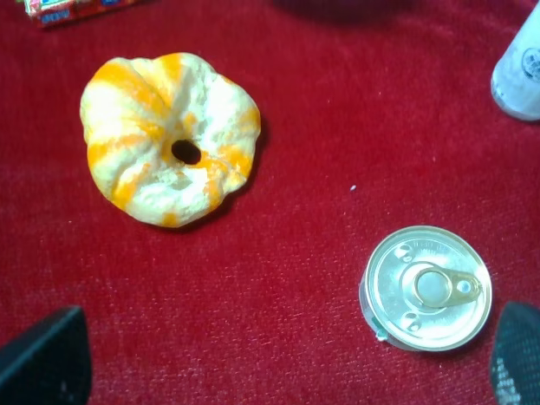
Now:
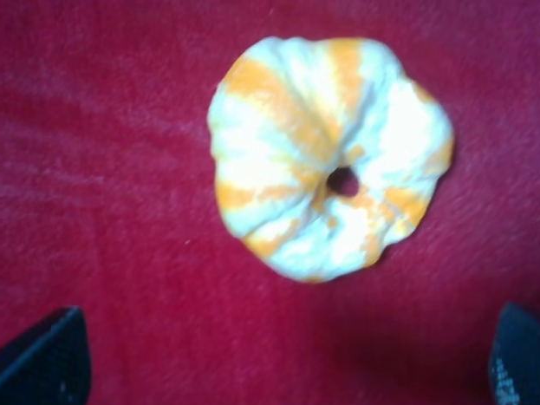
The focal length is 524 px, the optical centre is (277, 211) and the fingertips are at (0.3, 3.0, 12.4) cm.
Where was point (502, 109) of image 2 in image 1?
[294, 101]
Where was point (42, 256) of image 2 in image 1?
out of view
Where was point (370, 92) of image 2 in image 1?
[189, 73]
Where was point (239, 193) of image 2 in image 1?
[102, 147]
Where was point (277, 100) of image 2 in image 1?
[122, 77]
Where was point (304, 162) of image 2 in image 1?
[148, 118]
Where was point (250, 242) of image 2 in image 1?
[116, 195]
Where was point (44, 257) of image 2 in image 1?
out of view
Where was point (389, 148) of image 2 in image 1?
[213, 115]
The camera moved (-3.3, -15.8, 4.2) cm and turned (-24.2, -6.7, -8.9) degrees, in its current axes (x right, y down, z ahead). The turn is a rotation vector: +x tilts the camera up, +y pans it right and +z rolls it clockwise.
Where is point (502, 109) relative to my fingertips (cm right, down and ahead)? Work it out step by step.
In image 1: (294, 101)
Lens distortion: small
With the camera's turn undone = (294, 101) rotated by (24.2, 6.7, 8.9) degrees = (408, -163)
Parallax in y = -163 - 109 = -272 px
Pixels from centre = -163 - 211 = -374 px
Depth = (focal length · move down - pixels from centre · move ahead) / parallax = (524 · (-15.8) - (-374) · 4.2) / (-272) = (-8279.2 - (-1570.8)) / (-272) = -6708.4 / (-272) = 24.7 cm
Right of the camera ≈ 10.5 cm
Down from the camera ≈ -4.7 cm
Offset = (right, down, depth) - fingertips = (10.5, -4.7, 24.7) - (0.3, 3.0, 12.4) = (10.2, -7.7, 12.3) cm
Between the fingers? no
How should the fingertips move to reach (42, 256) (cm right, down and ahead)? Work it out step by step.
In image 1: out of view, so can't triangulate
Depth ≈ 26.5 cm
Right of the camera ≈ -11.7 cm
Down from the camera ≈ 2.2 cm
Offset = (right, down, depth) - fingertips = (-11.7, 2.2, 26.5) - (0.3, 3.0, 12.4) = (-12.0, -0.8, 14.1) cm
Between the fingers? no
